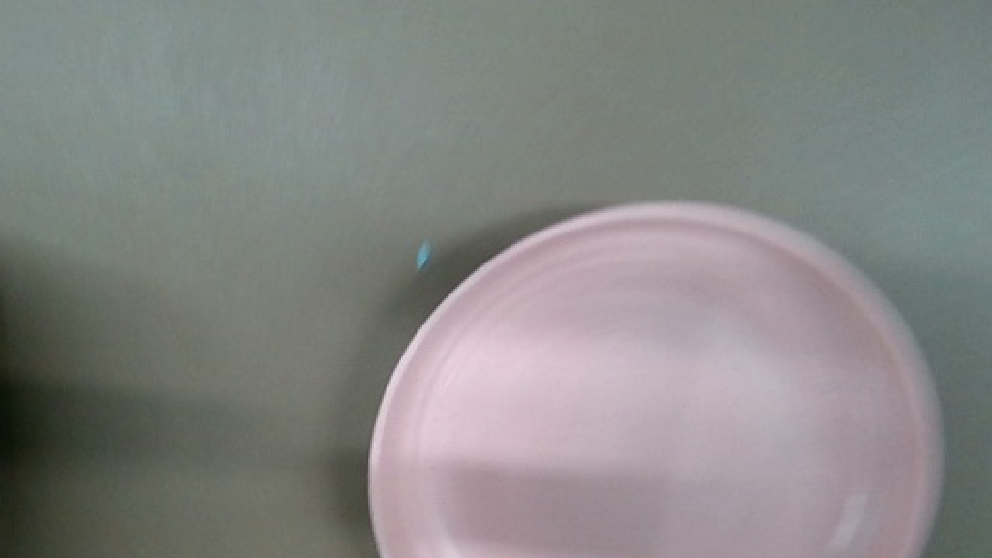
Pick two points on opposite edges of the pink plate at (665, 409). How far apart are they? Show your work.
True size ≈ 22.1 cm
Edges: (372, 504), (937, 416)
Size in pixels = √((937 - 372)² + (504 - 416)²) = 572 px
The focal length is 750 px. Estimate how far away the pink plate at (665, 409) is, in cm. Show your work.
Depth = focal length · true size / size in pixels = 750 · 22.1 / 572 = 29.0 cm
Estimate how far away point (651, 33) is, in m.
0.26
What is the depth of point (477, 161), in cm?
27.4
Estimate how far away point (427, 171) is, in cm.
27.5
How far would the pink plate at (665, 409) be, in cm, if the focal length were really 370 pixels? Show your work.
Depth = focal length · true size / size in pixels = 370 · 22.1 / 572 = 14.3 cm
